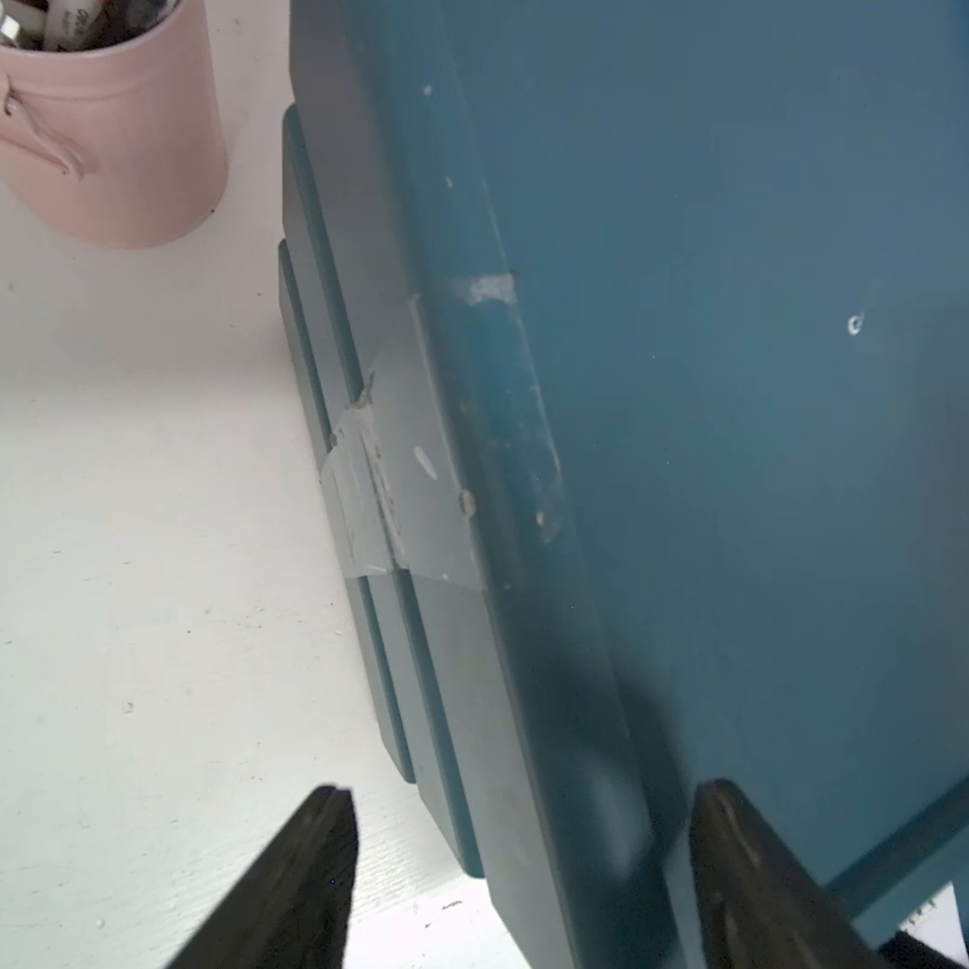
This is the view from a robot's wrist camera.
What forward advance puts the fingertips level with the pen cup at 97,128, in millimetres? 169 mm
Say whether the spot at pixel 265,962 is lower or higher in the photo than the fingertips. Lower
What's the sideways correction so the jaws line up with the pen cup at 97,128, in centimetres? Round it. Left: 15 cm
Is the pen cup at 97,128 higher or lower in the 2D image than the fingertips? Higher
